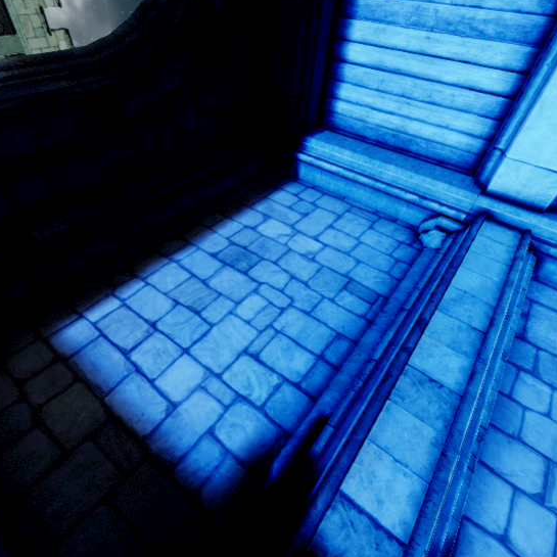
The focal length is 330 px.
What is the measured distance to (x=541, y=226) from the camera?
361 centimetres

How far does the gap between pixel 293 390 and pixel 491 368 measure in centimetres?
151

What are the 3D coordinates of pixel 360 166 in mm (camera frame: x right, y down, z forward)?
(1083, -1505, 4443)

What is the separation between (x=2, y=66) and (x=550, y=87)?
463cm

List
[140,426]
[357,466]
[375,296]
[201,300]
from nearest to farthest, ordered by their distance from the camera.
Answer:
1. [357,466]
2. [140,426]
3. [201,300]
4. [375,296]

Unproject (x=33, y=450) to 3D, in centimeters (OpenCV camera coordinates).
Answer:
(-162, 113, 208)

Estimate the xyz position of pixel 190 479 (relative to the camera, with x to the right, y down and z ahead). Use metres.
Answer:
(-0.57, 1.29, 2.05)

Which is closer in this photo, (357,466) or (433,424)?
(357,466)

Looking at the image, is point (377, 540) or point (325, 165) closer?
point (377, 540)

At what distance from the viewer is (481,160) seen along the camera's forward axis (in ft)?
13.6

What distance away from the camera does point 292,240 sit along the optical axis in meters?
3.86

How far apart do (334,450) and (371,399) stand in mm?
398

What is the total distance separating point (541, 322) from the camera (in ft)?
10.7

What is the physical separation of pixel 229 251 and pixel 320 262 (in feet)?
3.35

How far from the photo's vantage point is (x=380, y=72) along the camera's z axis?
427 cm

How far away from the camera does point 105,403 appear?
235cm

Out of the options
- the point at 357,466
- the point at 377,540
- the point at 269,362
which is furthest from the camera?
the point at 269,362

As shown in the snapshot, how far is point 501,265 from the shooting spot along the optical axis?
3246 millimetres

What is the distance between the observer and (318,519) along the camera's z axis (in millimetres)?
1646

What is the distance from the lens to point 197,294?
316 cm

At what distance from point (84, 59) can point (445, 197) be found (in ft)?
13.2

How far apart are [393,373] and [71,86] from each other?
3431mm
